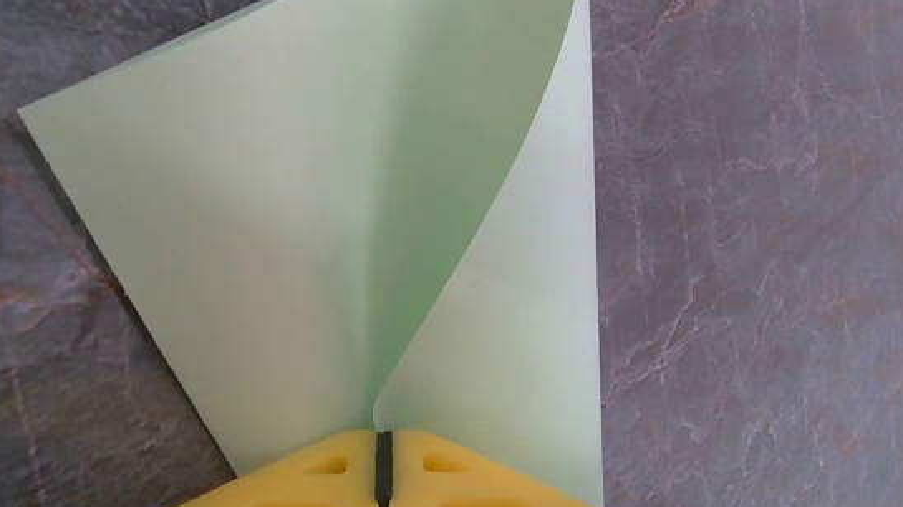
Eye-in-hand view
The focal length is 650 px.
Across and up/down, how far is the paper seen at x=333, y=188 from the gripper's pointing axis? 0.7 cm left; 3.8 cm up
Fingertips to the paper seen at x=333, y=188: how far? Approximately 4.1 cm
